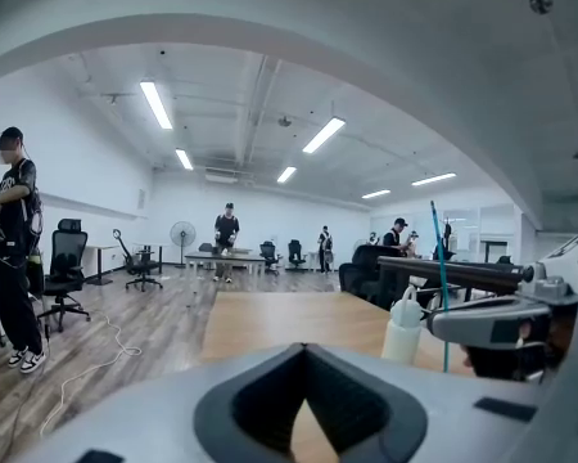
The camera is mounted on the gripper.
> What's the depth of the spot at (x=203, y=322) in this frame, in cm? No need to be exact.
211 cm
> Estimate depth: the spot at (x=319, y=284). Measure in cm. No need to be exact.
439 cm
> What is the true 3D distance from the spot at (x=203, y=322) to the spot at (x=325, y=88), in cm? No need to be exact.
383 cm
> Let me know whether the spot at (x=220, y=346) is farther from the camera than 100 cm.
No
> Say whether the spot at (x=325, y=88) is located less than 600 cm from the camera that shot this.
Yes
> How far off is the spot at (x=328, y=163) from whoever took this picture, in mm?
5548 mm
